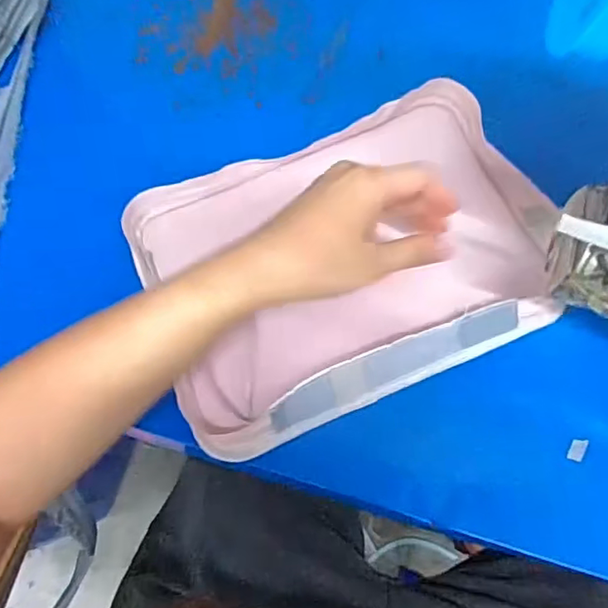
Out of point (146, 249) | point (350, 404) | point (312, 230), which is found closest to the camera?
point (312, 230)

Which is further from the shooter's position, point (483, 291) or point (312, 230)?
point (483, 291)

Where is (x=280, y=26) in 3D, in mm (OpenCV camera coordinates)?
(-24, -280, 550)

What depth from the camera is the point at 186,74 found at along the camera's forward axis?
0.546m

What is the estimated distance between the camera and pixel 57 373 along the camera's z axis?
0.298m

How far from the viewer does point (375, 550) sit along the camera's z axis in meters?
1.059

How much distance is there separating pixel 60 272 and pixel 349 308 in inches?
10.86

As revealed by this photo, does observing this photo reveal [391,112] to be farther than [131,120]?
No

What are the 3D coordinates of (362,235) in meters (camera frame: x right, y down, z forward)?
(0.035, -0.041, 0.328)

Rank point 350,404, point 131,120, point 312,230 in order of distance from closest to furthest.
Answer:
point 312,230, point 350,404, point 131,120

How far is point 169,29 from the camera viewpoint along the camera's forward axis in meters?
0.554

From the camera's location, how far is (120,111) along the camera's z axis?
0.535m

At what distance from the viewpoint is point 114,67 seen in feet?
1.788

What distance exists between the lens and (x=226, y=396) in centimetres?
41.0

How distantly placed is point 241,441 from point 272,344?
77 millimetres

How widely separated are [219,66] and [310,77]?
3.61 inches

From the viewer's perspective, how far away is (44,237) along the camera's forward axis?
503mm

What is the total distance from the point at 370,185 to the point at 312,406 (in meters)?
0.175

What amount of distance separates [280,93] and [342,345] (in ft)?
0.870

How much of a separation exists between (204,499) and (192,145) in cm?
34.1

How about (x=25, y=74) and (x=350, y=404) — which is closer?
(x=350, y=404)

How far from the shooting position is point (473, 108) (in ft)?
1.501

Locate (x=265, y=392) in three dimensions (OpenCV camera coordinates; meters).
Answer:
(-0.029, 0.067, 0.415)
